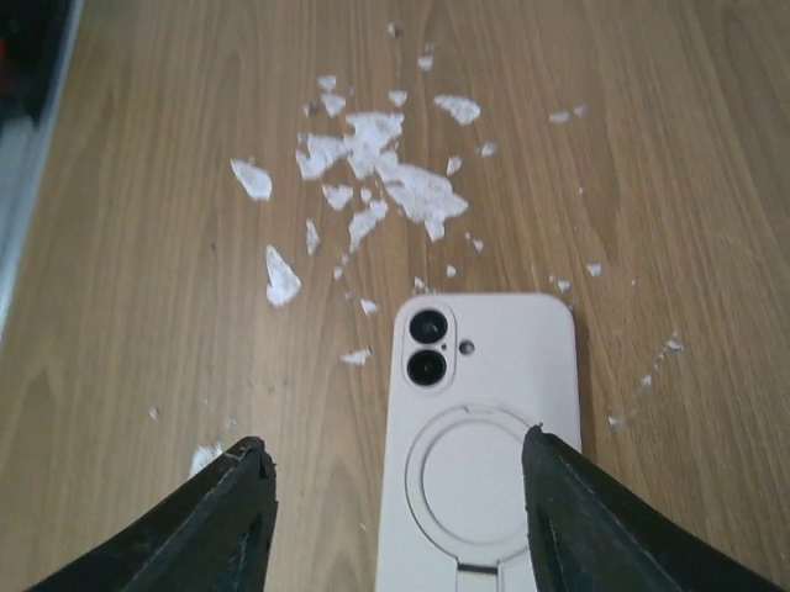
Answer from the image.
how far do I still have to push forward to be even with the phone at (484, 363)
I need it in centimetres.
For the fingertips to be even with the phone at (484, 363), the arm must advance 9.4 centimetres.

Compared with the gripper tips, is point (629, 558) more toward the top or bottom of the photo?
Point (629, 558) is nearer the bottom of the photo than the gripper tips.

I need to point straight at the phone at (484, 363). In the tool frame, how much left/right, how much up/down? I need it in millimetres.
In the tool frame, pointing the fingers straight at the phone at (484, 363) calls for a shift of 35 millimetres to the right and 39 millimetres down.

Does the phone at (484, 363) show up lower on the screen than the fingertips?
No.

